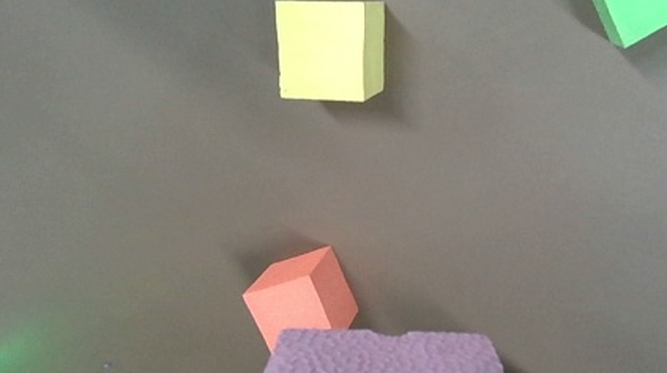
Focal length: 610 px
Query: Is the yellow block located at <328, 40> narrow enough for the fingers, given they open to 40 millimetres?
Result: no
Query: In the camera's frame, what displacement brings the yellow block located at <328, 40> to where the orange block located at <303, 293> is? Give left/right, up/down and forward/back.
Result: left by 29 millimetres; down by 173 millimetres; forward by 65 millimetres
